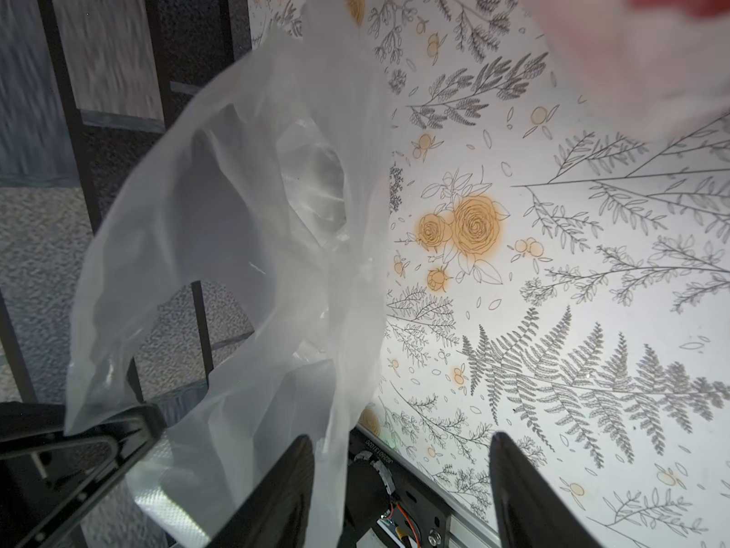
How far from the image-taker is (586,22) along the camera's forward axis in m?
0.15

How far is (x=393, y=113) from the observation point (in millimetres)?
267

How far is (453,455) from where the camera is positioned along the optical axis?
11.22 inches

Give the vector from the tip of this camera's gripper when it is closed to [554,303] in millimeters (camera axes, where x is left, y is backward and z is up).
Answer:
(-116, -99, 33)

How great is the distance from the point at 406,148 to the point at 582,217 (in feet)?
0.48

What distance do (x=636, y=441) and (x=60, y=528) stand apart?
28.5cm

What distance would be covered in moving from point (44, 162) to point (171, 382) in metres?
0.30

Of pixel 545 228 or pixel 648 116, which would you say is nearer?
pixel 648 116

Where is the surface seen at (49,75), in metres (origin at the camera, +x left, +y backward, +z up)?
(0.329, -0.364, 0.195)

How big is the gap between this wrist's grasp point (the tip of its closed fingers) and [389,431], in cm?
28.5

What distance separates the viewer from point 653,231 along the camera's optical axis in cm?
14.8

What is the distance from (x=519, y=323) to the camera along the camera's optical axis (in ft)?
0.70

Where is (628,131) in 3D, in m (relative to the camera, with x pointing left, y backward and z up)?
(-0.141, -0.150, 0.071)

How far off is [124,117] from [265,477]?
47.5 cm

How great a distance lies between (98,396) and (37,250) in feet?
1.20

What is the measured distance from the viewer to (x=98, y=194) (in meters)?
0.41

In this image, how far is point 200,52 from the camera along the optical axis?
440 mm

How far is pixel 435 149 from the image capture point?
24.1cm

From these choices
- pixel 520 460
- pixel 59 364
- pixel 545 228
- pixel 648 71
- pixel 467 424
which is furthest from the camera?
pixel 59 364

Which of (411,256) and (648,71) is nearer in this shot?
(648,71)

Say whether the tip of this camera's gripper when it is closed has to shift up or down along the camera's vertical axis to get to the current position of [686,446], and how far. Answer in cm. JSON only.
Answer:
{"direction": "down", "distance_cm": 3.9}

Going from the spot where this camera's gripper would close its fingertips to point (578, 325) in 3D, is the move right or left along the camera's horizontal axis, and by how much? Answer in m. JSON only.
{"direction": "right", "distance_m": 0.127}

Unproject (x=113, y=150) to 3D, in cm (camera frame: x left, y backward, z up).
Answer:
(29.9, -40.6, 13.8)

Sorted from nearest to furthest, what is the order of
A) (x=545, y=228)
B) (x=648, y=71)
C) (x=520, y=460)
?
(x=520, y=460), (x=648, y=71), (x=545, y=228)

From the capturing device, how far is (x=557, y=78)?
17.0 centimetres

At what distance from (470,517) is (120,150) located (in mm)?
549

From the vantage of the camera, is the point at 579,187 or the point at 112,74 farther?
the point at 112,74
